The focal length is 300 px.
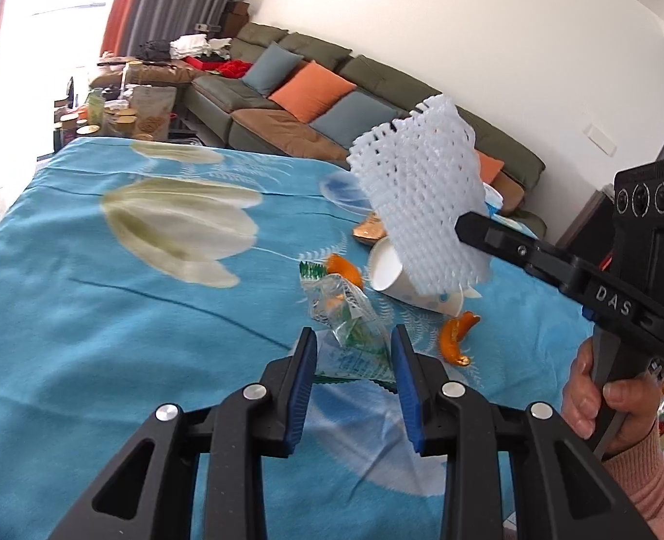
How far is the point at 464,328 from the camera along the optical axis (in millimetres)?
240

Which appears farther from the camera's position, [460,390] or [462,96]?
[462,96]

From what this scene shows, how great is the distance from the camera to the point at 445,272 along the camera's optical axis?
0.163 metres

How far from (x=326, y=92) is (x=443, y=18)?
0.941m

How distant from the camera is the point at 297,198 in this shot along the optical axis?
30.8 centimetres

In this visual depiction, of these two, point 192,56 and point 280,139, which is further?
point 192,56

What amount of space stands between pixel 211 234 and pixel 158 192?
72 millimetres

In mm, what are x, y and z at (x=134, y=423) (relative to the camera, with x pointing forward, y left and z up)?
(107, 97, -74)

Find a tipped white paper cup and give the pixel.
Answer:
(398, 279)

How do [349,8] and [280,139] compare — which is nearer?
[280,139]

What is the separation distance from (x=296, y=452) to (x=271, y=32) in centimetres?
282.1

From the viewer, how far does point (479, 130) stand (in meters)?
1.329

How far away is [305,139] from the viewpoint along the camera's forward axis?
4.440 feet

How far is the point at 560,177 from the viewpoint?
1.265m

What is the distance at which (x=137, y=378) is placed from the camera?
0.405 feet

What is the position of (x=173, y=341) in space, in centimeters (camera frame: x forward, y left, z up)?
(14.9, 9.0, -4.1)

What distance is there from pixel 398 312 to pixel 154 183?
247 millimetres

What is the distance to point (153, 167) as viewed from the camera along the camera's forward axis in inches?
9.87

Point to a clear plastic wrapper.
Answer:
(350, 318)
